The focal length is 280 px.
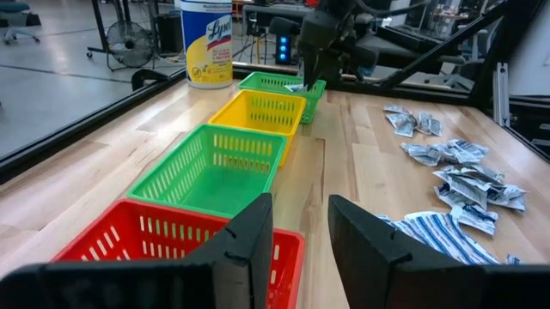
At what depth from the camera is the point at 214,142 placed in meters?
0.358

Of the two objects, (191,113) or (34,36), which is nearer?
(191,113)

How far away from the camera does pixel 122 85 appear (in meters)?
2.532

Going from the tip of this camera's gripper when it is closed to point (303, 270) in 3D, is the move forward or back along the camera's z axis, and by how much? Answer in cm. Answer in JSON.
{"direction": "forward", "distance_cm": 14.5}

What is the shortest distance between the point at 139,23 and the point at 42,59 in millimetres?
1086

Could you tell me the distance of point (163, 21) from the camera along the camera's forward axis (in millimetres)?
3145

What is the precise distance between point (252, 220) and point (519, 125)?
911 mm

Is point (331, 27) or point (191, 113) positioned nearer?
point (331, 27)

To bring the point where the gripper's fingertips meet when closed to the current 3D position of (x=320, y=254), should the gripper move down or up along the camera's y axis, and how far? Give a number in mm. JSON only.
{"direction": "down", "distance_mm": 76}

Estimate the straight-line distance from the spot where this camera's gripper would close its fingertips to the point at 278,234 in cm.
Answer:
10.3

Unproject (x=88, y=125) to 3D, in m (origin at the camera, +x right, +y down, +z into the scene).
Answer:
(-0.294, -0.049, 0.430)

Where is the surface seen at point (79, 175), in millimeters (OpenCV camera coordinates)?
(-247, 23, 344)

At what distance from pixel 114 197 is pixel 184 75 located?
45.9 centimetres

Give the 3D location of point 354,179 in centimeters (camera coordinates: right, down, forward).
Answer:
(10.5, 3.1, 38.1)

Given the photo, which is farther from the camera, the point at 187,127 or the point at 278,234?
the point at 187,127

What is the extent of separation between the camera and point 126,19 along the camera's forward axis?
3103 millimetres

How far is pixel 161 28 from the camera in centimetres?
317.5

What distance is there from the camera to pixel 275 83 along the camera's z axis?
572 millimetres

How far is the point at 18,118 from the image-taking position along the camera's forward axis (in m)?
1.880

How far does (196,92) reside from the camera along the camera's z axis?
62.3 cm

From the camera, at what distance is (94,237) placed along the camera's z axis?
200 mm

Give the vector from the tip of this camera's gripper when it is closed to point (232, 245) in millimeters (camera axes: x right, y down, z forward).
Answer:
(-21, 2, -44)

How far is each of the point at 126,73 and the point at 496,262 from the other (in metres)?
3.229

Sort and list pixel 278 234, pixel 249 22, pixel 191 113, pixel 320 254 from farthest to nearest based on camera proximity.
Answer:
1. pixel 249 22
2. pixel 191 113
3. pixel 320 254
4. pixel 278 234

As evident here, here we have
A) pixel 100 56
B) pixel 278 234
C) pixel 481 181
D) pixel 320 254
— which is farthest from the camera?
pixel 100 56

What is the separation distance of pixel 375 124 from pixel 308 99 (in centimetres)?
14.7

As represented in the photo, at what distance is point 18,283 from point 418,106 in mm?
730
